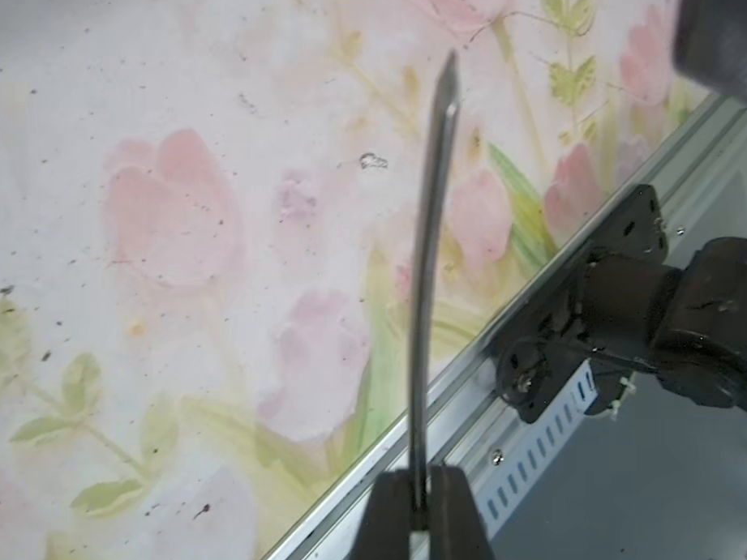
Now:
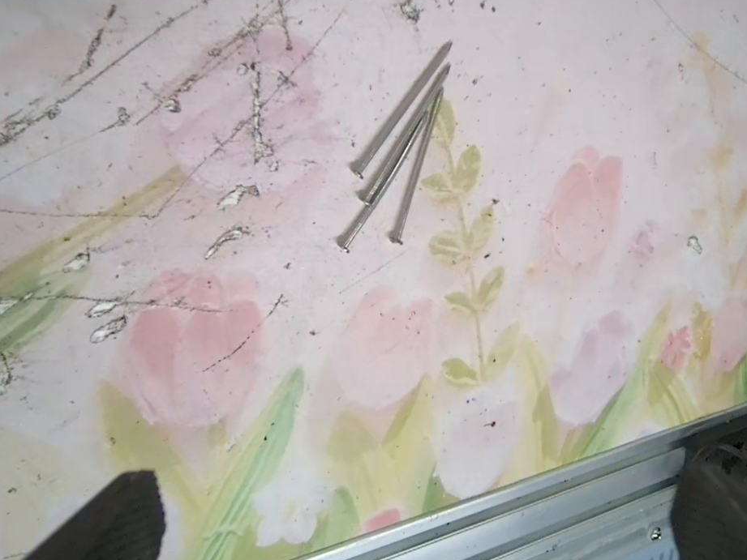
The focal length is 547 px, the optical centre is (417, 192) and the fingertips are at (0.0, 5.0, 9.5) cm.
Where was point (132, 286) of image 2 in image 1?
out of view
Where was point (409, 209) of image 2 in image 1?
out of view
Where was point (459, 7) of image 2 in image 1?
out of view
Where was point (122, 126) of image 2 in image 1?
out of view
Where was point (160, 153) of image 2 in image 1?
out of view
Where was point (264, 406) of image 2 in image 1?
out of view
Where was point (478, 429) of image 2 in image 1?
[189, 527]
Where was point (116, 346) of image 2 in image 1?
out of view
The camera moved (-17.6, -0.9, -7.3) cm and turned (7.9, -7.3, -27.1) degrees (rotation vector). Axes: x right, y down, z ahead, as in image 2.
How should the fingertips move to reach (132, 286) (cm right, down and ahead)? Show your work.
Same point in image 1: out of view, so can't triangulate
Depth ≈ 22.8 cm
Right of the camera ≈ -11.9 cm
Down from the camera ≈ 3.7 cm
From the fingertips = (right, down, depth) - fingertips = (-11.9, 3.7, 22.8) - (0.0, 5.0, 9.5) = (-11.9, -1.3, 13.3) cm
If I closed now, would that point be between the fingertips? no
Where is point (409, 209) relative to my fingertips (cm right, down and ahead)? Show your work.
Same point in image 1: out of view, so can't triangulate
Depth ≈ 27.3 cm
Right of the camera = (x - centre x) × depth / focal length = (409 - 417) × 27.3 / 547 = -0.4 cm
Down from the camera = (y - centre y) × depth / focal length = (209 - 192) × 27.3 / 547 = 0.8 cm
From the fingertips = (right, down, depth) - fingertips = (-0.4, 0.8, 27.3) - (0.0, 5.0, 9.5) = (-0.4, -4.2, 17.8) cm
If I closed now, would that point be between the fingertips? no
